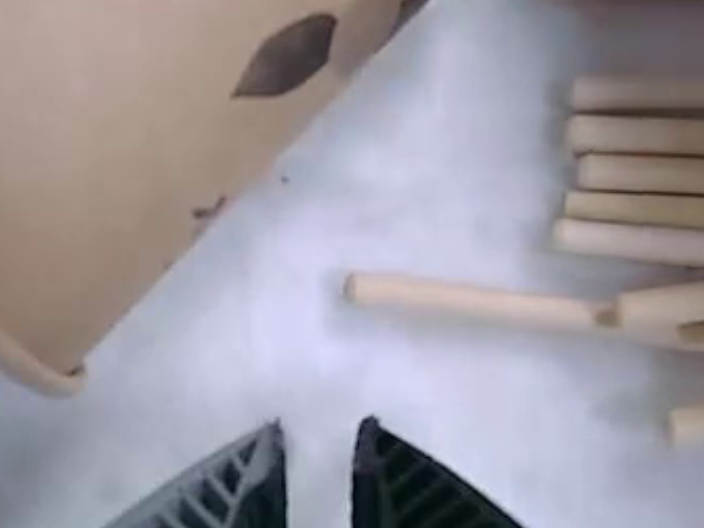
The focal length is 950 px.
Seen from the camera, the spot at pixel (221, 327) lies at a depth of 0.141 meters.
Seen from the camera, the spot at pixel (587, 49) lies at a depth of 0.142 meters.
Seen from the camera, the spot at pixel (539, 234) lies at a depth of 0.138 meters.
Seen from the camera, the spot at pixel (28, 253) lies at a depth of 0.095 meters.
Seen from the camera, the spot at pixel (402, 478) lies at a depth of 0.116 meters.
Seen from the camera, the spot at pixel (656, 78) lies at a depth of 0.137 meters.
